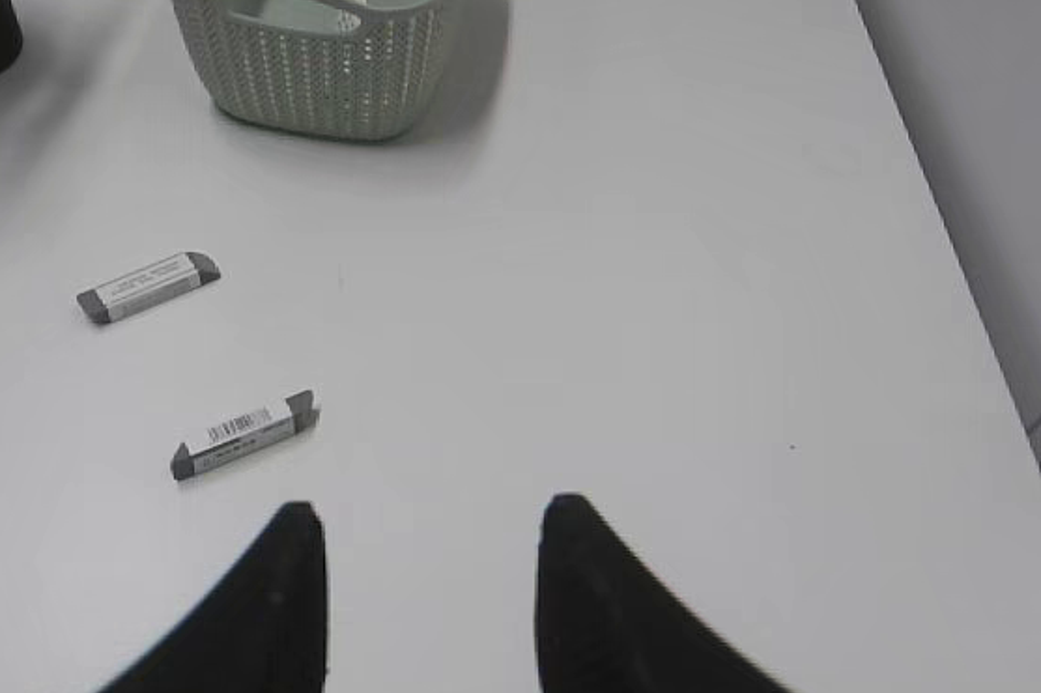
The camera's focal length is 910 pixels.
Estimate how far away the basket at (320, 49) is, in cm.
46.9
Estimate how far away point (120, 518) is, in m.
0.364
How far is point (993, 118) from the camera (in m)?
0.497
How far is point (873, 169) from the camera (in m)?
0.531
